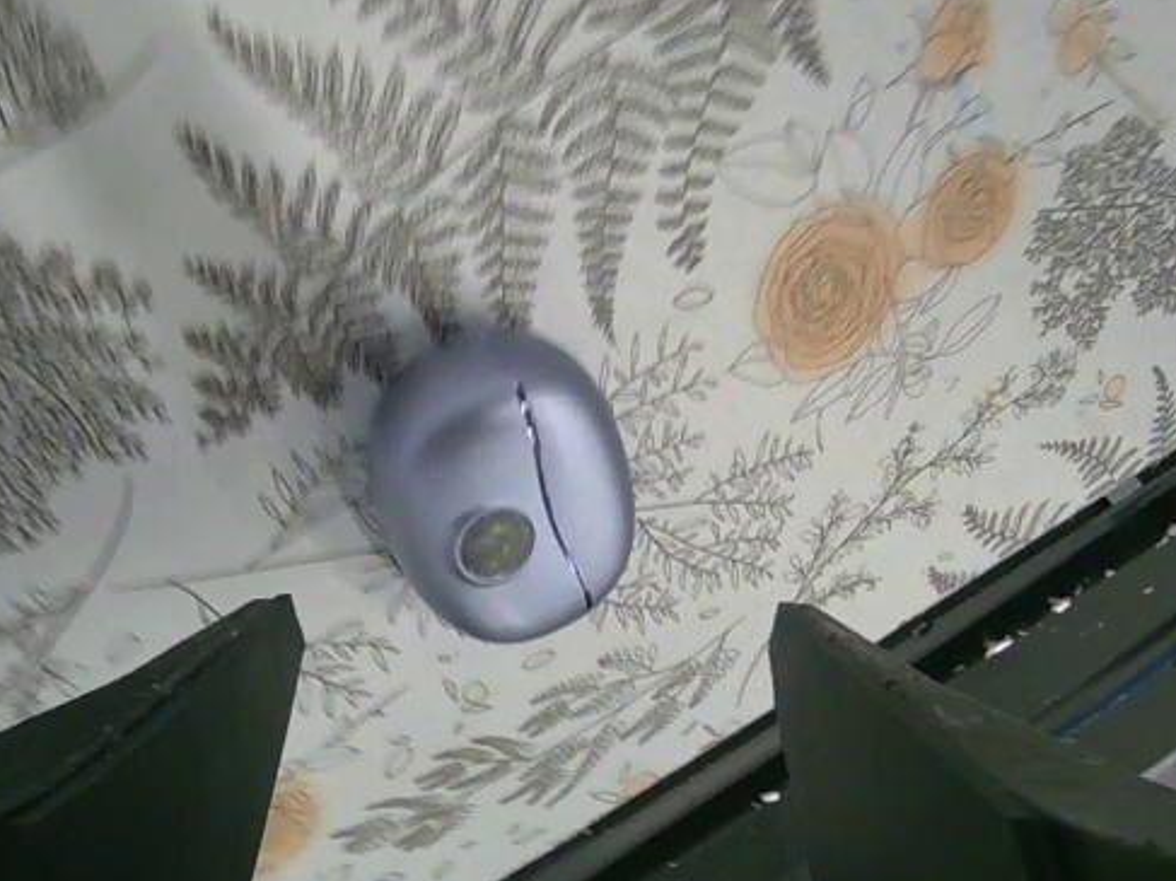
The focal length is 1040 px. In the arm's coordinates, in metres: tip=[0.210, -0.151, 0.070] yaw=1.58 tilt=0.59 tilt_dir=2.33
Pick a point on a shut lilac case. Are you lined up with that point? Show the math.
Shut lilac case: at (496, 486)
Spot straight below the gripper: (417, 486)
Error right in the image ≈ 0.012 m
Error up in the image ≈ -0.001 m
Image right, in the arm's axes = (cos(yaw), sin(yaw)) = (cos(1.58), sin(1.58)) = (-0.009, 1.000)
Image up, in the arm's axes = (-sin(yaw), cos(yaw)) = (-1.000, -0.009)
Move = error right × image right + error up × image up = 0.012 × (-0.009, 1.000) + (-0.001) × (-1.000, -0.009) = (0.001, 0.012) m
Target = tip + move = (0.210, -0.151) + (0.001, 0.012) = (0.211, -0.139) m
Length of the move = √(0.001² + 0.012²) = 0.012 m
Lined up (within 0.02 m)? 0.012 < 0.02, so yes
